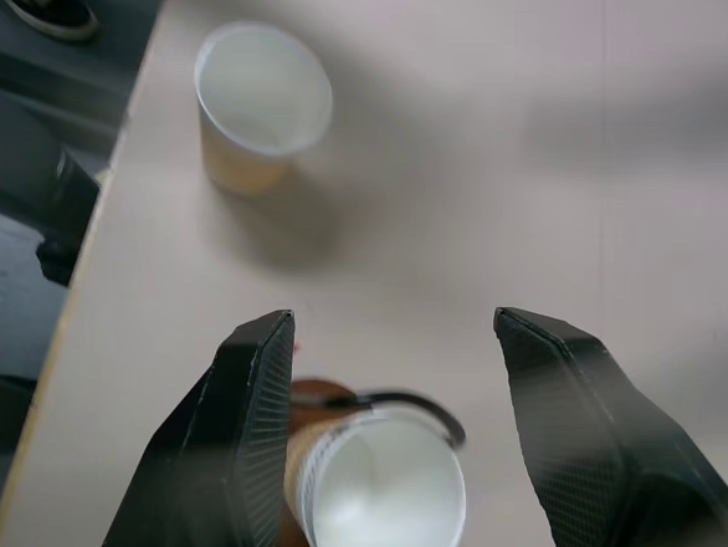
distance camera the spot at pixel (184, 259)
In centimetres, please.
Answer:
30.8 cm.
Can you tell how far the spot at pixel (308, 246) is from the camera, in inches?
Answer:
13.4 in.
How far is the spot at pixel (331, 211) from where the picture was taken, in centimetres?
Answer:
35.3 cm.
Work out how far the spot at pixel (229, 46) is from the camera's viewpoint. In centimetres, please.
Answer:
26.4 cm.
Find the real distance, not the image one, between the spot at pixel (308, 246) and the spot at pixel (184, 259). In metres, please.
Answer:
0.083 m.
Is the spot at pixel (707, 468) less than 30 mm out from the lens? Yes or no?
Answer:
No.
